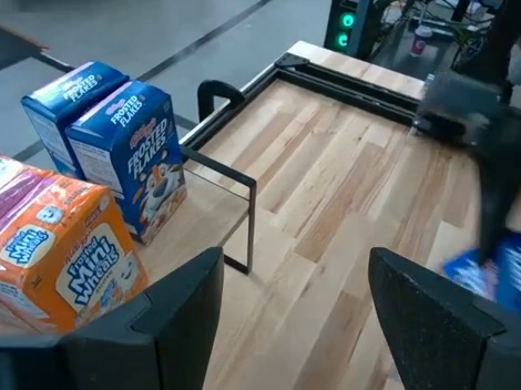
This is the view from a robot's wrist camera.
The orange boxes at (33, 244) appears at a camera distance of 7.3 inches.
Relative to the jaws, the side-to-side position of the orange boxes at (33, 244) is 5.2 inches left.
